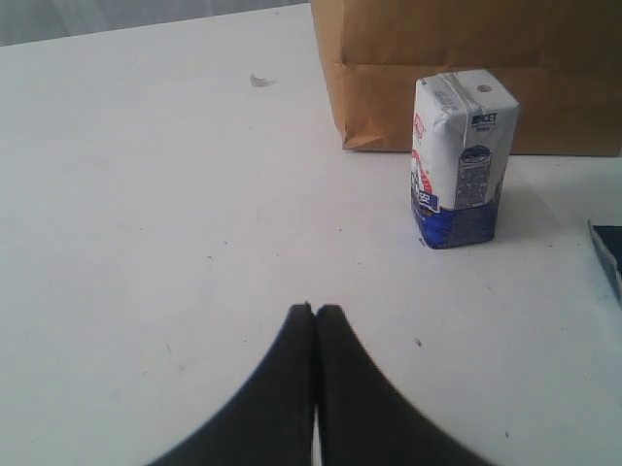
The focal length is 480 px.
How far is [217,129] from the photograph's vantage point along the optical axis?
411 millimetres

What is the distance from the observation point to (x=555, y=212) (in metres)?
0.294

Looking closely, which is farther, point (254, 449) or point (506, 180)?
point (506, 180)

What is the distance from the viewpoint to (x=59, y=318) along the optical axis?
0.264 meters

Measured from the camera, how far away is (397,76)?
0.295 meters

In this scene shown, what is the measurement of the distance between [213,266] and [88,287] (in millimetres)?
72

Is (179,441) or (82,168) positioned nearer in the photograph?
(179,441)

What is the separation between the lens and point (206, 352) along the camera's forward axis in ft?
0.782

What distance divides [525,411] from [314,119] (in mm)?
276

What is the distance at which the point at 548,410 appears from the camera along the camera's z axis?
0.201 meters

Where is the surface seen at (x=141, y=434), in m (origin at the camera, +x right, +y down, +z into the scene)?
(-0.073, 0.097, 0.209)

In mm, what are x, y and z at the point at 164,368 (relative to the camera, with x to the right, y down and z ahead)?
(-70, 76, 234)

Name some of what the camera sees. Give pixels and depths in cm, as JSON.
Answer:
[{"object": "carton", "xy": [457, 160], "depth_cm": 23.0}, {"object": "small scrap", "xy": [259, 82], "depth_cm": 47.6}, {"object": "bag", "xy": [467, 59], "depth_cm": 27.7}]

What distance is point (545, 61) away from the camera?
27.3 centimetres

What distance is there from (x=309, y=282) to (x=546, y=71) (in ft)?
0.599

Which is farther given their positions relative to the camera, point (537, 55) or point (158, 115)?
point (158, 115)

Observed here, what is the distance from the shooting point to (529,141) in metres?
0.317

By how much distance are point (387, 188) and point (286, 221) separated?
74 millimetres
